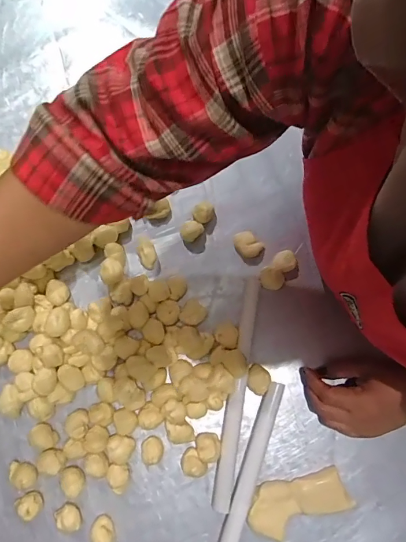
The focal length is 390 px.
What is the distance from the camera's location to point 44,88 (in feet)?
1.86

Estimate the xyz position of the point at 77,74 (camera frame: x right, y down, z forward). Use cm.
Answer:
(-18.6, -29.0, 57.8)

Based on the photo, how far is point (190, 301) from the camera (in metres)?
0.50

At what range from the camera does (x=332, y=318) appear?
0.51m

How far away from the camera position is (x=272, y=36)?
232 mm

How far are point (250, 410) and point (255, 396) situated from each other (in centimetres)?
1.9

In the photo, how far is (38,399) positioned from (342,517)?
0.38 meters

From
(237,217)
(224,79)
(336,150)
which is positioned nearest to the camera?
(224,79)

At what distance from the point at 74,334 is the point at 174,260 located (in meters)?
0.15

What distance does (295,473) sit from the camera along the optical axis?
464mm

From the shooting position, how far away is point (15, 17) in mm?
592

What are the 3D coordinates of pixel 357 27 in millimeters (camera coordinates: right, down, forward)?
(76, -120, 193)

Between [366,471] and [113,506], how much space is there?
0.30m

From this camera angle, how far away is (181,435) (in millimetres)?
454

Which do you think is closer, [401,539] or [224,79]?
[224,79]

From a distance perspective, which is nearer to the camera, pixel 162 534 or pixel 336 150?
pixel 336 150

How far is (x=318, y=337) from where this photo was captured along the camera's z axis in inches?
19.71

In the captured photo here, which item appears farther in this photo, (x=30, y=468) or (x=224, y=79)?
(x=30, y=468)

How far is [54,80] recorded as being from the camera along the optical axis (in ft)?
1.86

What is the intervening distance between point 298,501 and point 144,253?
34.1cm

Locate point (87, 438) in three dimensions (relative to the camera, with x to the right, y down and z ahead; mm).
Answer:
(-133, 193, 451)

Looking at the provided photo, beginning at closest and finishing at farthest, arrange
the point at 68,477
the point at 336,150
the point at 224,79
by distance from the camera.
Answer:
1. the point at 224,79
2. the point at 336,150
3. the point at 68,477

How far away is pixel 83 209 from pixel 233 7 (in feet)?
0.59
